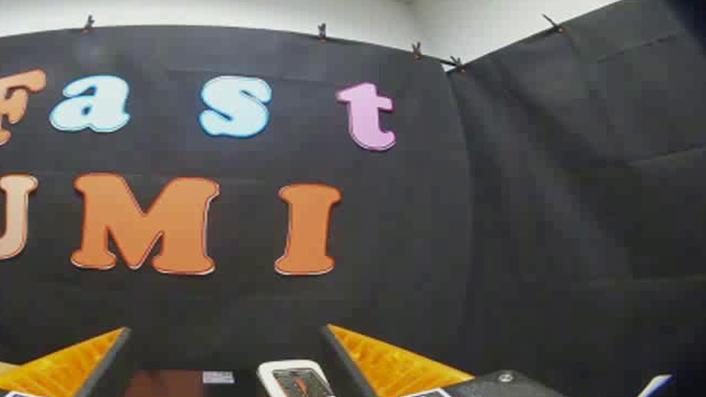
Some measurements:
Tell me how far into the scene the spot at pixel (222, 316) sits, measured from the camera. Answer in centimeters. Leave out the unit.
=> 84.7
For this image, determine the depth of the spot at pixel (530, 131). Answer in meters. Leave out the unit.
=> 1.011
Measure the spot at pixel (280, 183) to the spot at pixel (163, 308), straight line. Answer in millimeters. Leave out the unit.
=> 495
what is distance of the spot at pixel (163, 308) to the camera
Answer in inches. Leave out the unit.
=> 30.9
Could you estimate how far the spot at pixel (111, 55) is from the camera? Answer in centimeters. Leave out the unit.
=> 76.9
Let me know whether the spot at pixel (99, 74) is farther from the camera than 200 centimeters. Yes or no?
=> No.
